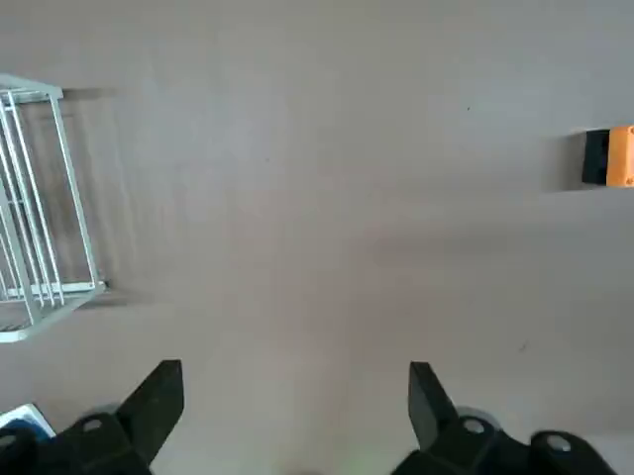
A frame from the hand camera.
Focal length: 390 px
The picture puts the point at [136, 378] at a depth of 26 inches.
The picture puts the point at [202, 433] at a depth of 27 inches.
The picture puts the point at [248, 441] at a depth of 27 inches.
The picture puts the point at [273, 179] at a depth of 23 inches.
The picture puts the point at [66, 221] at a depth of 24 inches.
